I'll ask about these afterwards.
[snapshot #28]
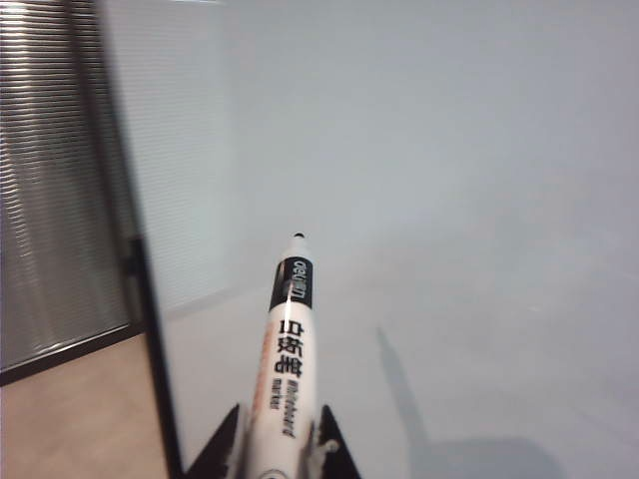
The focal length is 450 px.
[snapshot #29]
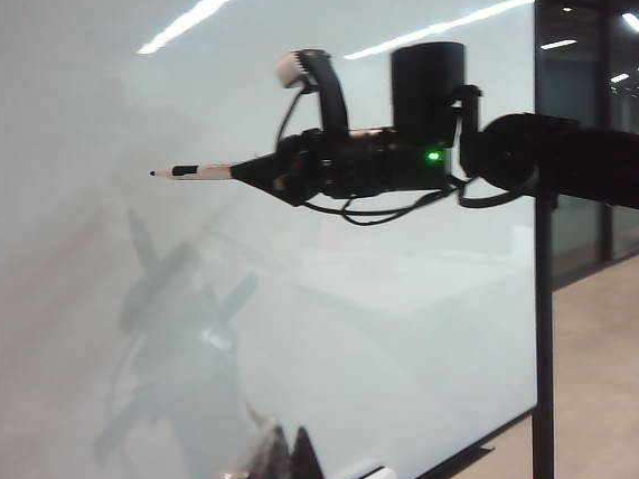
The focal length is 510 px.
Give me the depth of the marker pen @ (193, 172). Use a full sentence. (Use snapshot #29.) Relative to the camera, the marker pen @ (193, 172) sits at a depth of 502mm.
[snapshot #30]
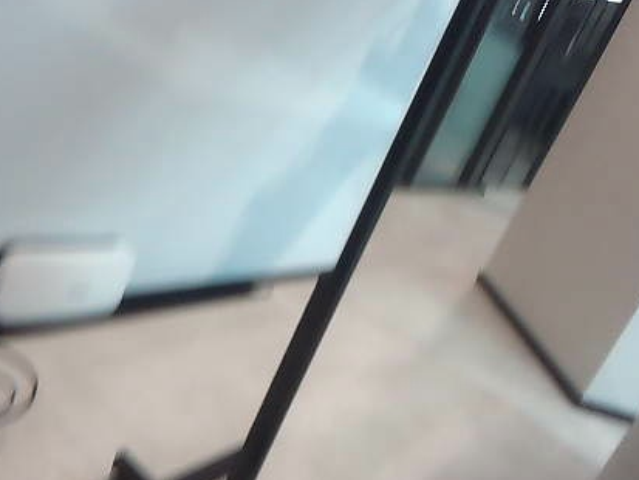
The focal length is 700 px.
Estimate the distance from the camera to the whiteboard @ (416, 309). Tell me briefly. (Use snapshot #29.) The distance between the lens and the whiteboard @ (416, 309) is 820mm.
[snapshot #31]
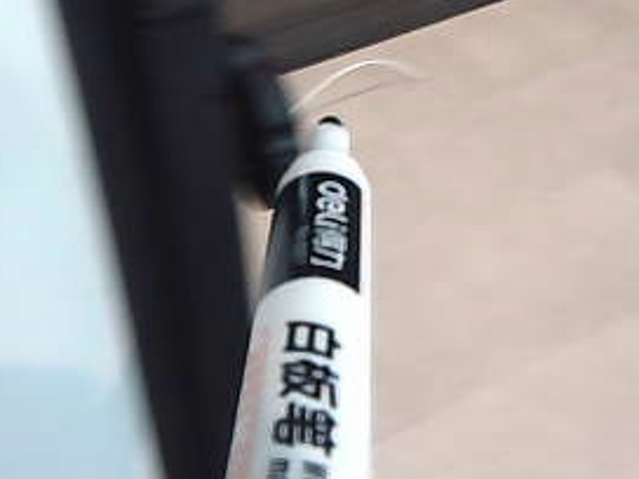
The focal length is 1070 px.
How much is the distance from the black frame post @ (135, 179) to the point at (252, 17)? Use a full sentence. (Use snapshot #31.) Taking depth into account, the black frame post @ (135, 179) and the point at (252, 17) are 2022mm apart.
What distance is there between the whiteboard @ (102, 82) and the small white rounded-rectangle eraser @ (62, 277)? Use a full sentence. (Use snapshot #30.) The actual distance between the whiteboard @ (102, 82) and the small white rounded-rectangle eraser @ (62, 277) is close to 163mm.
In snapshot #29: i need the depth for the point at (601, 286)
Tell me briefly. The point at (601, 286) is at a depth of 4048mm.
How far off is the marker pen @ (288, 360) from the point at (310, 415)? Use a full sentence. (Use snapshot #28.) A string stretched from the point at (310, 415) to the marker pen @ (288, 360) would measure 15mm.
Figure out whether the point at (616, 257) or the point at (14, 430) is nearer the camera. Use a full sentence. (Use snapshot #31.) Looking at the point at (14, 430) and the point at (616, 257), the camera sits closer to the point at (14, 430).
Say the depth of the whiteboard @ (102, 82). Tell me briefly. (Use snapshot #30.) From the lens, the whiteboard @ (102, 82) is about 550mm away.
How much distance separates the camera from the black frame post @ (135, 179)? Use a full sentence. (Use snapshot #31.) The distance from the camera to the black frame post @ (135, 179) is 277mm.
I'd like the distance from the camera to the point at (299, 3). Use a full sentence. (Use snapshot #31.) From where the picture was taken, the point at (299, 3) is about 2280mm away.
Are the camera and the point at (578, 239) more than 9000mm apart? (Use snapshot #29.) no
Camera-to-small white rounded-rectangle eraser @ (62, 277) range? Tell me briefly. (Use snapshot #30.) The depth of the small white rounded-rectangle eraser @ (62, 277) is 580mm.
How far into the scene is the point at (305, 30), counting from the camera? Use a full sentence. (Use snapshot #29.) The z-distance from the camera to the point at (305, 30) is 657mm.
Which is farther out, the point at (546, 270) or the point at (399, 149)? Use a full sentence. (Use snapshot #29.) Between the point at (546, 270) and the point at (399, 149), the more distant from the lens is the point at (546, 270).
